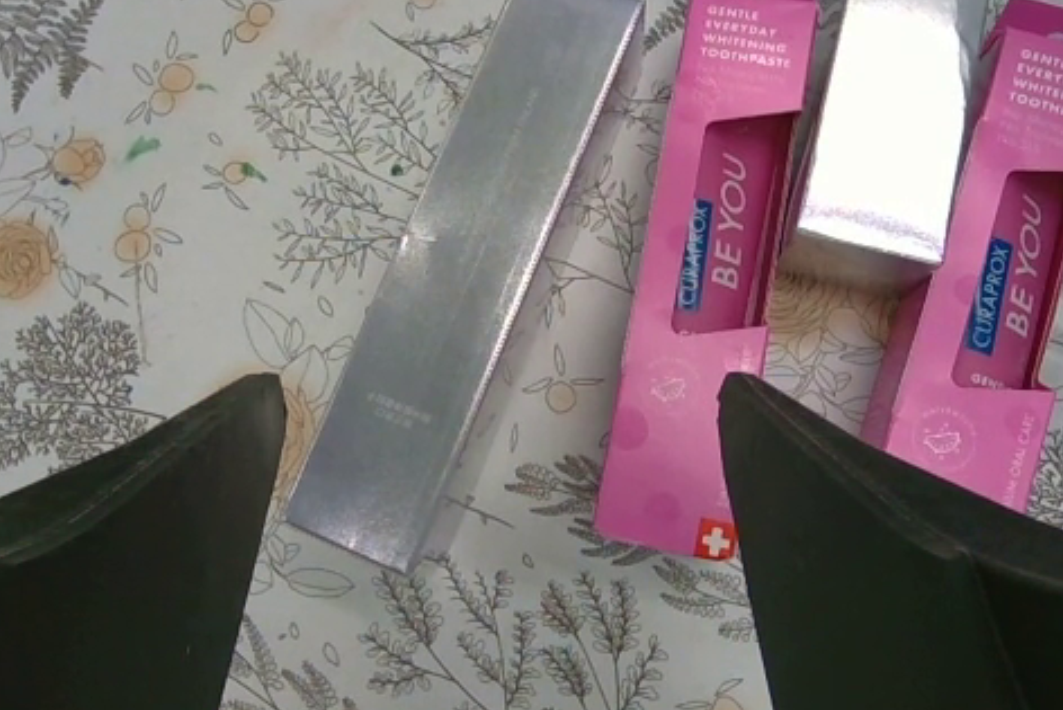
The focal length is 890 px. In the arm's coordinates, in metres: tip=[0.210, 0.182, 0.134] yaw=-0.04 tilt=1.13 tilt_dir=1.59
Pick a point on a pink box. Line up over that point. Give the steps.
Pink box: pixel (717, 213)
Where the gripper would land: (550, 445)
Offset right in the image ≈ 0.050 m
Offset up in the image ≈ 0.062 m
Image right, in the arm's axes = (cos(yaw), sin(yaw)) = (cos(-0.04), sin(-0.04)) = (0.999, -0.040)
Image up, in the arm's axes = (-sin(yaw), cos(yaw)) = (0.040, 0.999)
Move = offset right × image right + offset up × image up = 0.050 × (0.999, -0.040) + 0.062 × (0.040, 0.999) = (0.052, 0.060) m
Goal = tip + move = (0.210, 0.182) + (0.052, 0.060) = (0.262, 0.242) m
Length of the move = √(0.052² + 0.060²) = 0.079 m
Lined up before the move (within 0.02 m)? 0.079 ≥ 0.02, so no
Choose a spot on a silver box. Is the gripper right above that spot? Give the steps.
Silver box: pixel (877, 190)
Where the gripper would land: (550, 445)
Offset right in the image ≈ 0.090 m
Offset up in the image ≈ 0.062 m
Image right, in the arm's axes = (cos(yaw), sin(yaw)) = (cos(-0.04), sin(-0.04)) = (0.999, -0.040)
Image up, in the arm's axes = (-sin(yaw), cos(yaw)) = (0.040, 0.999)
Move = offset right × image right + offset up × image up = 0.090 × (0.999, -0.040) + 0.062 × (0.040, 0.999) = (0.092, 0.058) m
Goal = tip + move = (0.210, 0.182) + (0.092, 0.058) = (0.302, 0.240) m
Length of the move = √(0.092² + 0.058²) = 0.109 m
Lined up (within 0.02 m)? 0.109 ≥ 0.02, so no
